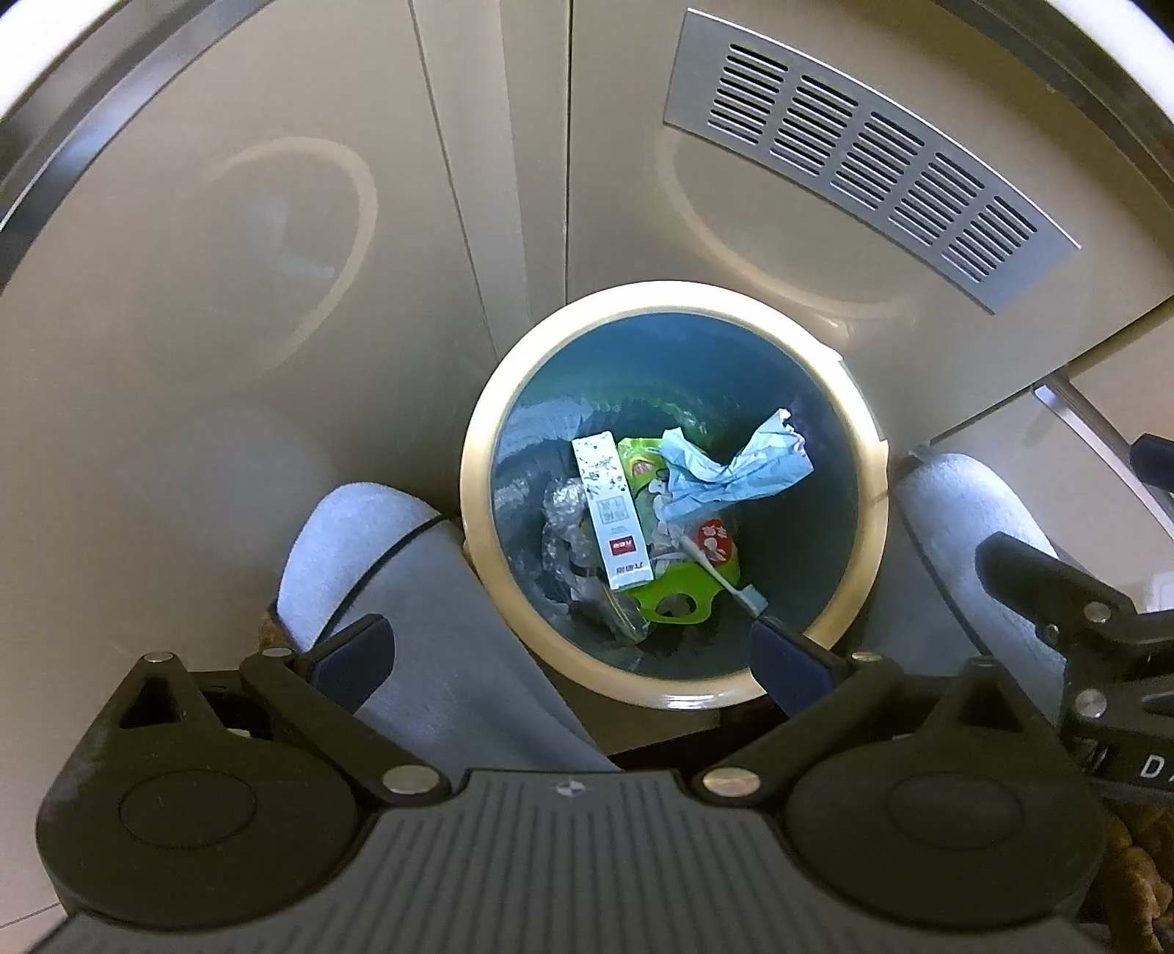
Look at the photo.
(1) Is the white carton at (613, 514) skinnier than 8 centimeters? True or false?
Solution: true
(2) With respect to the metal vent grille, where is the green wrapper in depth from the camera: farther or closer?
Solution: farther
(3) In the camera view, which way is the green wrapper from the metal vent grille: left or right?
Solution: left
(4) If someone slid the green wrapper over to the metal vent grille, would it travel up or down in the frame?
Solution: up
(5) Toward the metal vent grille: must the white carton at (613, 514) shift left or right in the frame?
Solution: right
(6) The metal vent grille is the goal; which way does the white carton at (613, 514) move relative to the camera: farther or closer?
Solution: closer
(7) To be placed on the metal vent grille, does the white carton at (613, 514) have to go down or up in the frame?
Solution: up
